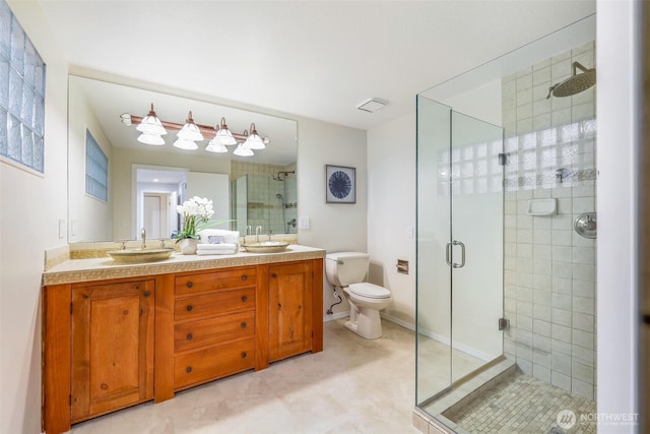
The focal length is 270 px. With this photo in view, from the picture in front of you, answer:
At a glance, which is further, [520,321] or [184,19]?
[520,321]

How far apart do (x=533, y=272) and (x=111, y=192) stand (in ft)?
10.5

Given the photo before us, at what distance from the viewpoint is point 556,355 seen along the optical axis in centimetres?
180

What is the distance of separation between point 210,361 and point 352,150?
8.24 ft

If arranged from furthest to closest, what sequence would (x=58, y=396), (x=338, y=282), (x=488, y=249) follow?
(x=338, y=282), (x=488, y=249), (x=58, y=396)

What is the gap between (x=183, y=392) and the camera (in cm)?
178

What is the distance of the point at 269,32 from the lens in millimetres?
1558

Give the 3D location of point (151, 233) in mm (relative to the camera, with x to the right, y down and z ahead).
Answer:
(-1374, 129, 2139)

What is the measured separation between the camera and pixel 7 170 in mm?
1026

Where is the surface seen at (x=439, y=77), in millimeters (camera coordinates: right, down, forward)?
(885, -1078, 2088)

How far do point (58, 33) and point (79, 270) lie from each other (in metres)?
1.36

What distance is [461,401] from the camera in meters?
1.63

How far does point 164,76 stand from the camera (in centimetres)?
202

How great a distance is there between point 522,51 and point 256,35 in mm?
1676

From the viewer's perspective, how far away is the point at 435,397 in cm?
163

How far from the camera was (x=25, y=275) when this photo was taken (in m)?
1.19

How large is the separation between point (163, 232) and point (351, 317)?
1.96m

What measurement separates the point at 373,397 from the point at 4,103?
2.31 meters

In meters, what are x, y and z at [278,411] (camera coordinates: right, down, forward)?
(-0.28, 1.16, 1.62)

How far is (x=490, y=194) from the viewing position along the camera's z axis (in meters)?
2.12

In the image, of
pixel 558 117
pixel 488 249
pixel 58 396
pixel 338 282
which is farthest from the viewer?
pixel 338 282

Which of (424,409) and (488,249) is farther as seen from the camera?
(488,249)

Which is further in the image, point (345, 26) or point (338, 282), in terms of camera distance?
point (338, 282)
